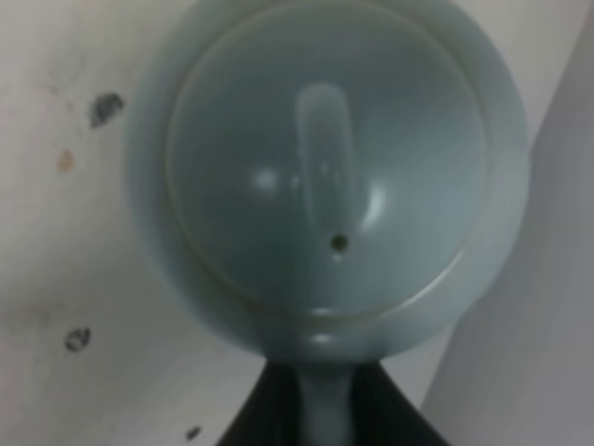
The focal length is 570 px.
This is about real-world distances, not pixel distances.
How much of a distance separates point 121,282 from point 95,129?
5.9cm

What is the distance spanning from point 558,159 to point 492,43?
0.451ft

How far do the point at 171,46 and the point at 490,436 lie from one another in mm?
408

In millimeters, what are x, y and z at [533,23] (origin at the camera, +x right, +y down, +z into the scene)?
(123, -104, 304)

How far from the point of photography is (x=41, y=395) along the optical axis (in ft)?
0.68

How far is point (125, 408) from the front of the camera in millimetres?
238

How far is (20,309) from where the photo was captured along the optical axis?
0.616 feet

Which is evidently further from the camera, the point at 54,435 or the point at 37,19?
the point at 54,435

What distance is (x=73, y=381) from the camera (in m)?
0.21

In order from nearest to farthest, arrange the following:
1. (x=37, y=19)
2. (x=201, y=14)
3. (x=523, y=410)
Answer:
1. (x=37, y=19)
2. (x=201, y=14)
3. (x=523, y=410)

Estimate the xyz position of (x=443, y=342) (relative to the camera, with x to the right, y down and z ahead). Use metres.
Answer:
(0.104, 0.085, 0.410)

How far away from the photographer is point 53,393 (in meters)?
0.21

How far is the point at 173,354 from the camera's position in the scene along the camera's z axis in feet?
0.79

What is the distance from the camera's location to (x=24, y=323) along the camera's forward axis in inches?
7.51

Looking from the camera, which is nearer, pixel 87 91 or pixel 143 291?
pixel 87 91

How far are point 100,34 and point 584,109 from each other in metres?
0.33

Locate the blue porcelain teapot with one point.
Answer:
(324, 166)

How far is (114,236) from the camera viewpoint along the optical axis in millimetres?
198
